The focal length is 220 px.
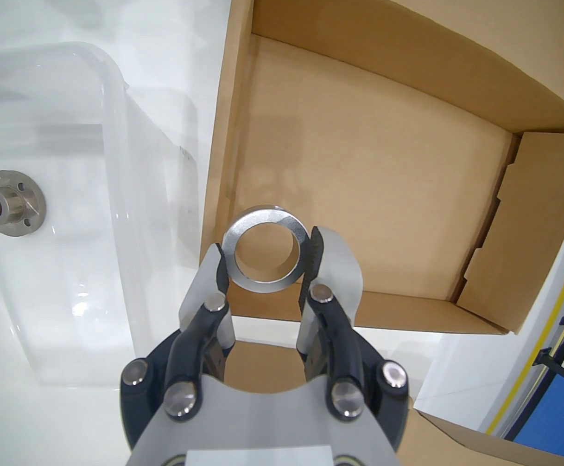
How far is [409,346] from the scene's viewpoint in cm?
28.1

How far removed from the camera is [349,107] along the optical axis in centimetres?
19.8

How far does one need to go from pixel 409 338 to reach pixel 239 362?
21.5cm

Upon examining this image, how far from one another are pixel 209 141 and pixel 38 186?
0.507 ft

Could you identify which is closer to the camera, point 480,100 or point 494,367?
point 480,100

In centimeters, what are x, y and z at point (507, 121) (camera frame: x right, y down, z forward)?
(22.4, -11.0, 20.5)

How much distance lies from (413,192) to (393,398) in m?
0.21

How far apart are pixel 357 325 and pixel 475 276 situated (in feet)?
0.56

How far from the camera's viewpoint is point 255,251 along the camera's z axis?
0.22 metres

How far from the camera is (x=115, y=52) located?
0.521 feet

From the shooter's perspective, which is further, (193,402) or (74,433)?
(74,433)

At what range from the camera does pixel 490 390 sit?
119.7 centimetres

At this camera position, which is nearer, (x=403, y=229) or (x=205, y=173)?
(x=205, y=173)

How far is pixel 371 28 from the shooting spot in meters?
0.14

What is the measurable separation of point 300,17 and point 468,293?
312 mm

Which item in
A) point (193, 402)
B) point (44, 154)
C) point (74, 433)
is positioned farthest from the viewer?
point (74, 433)

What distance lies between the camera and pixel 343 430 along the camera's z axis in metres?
0.05

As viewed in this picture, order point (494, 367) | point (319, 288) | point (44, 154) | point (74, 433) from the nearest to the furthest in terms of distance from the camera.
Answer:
point (319, 288)
point (44, 154)
point (74, 433)
point (494, 367)

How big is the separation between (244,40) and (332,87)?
90 mm

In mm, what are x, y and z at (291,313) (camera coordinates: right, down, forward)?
(8, 68, 181)

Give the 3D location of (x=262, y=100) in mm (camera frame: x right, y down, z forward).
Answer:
(-17, -110, 184)

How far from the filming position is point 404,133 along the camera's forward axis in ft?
0.69

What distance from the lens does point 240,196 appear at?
0.20 meters
